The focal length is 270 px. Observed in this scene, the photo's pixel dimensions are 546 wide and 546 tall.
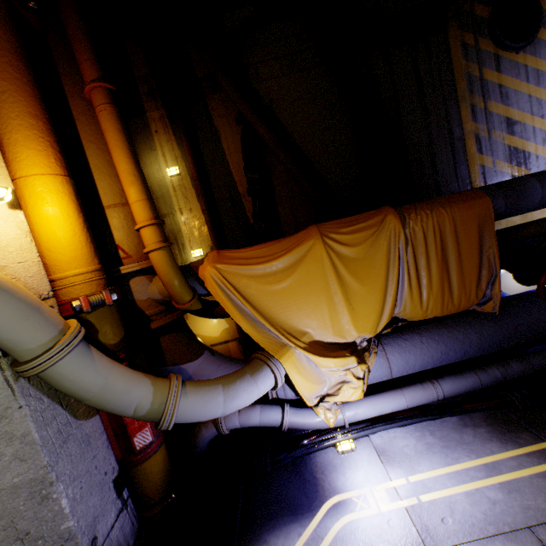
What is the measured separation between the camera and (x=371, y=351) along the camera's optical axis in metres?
3.64

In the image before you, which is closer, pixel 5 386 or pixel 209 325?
pixel 5 386

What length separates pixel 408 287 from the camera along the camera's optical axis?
11.7 feet

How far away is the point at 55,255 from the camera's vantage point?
255 cm

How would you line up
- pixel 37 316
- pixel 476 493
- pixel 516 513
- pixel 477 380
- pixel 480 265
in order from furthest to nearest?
pixel 480 265 > pixel 477 380 > pixel 476 493 > pixel 516 513 > pixel 37 316

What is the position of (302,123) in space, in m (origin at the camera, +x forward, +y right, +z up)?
(4.42, 0.48, 2.43)

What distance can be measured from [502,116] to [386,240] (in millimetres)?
3361

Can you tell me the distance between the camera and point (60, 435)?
2.18 meters

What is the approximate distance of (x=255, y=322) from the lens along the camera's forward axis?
3.25m

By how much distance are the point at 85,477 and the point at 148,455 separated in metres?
0.66

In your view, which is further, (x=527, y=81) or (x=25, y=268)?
(x=527, y=81)

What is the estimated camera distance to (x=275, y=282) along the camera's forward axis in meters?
3.36

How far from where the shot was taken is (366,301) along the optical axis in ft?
11.4

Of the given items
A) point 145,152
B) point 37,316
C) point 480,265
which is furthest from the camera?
point 145,152

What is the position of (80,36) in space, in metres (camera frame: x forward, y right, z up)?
(2.80, -1.98, 2.43)

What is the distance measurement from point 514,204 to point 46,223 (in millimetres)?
5244

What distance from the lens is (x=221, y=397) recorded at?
8.54 feet

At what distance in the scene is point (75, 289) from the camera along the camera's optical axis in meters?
2.61

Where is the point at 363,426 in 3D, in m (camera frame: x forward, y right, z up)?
(3.25, 1.07, -1.83)

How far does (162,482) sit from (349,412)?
2.23 metres

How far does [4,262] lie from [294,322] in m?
2.76

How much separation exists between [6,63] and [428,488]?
208 inches

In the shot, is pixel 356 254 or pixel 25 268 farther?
pixel 356 254
